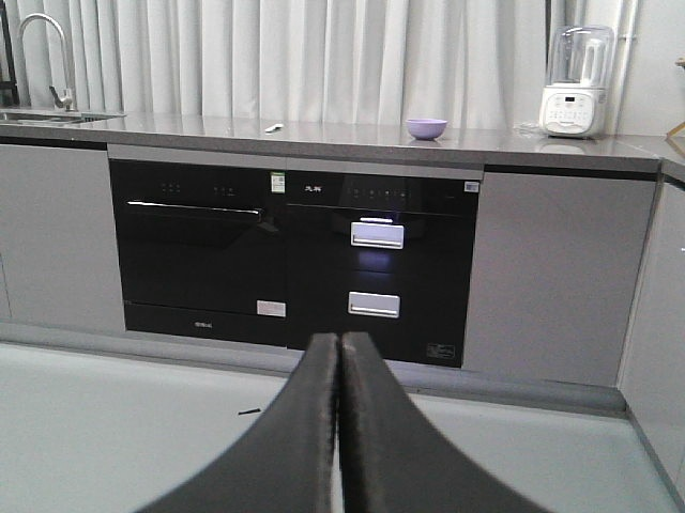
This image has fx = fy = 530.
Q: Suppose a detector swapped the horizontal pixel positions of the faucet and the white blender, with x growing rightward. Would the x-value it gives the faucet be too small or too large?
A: Too large.
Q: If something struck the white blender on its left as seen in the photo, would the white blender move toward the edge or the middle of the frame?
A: The edge.
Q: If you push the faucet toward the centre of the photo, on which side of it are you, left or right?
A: Left.
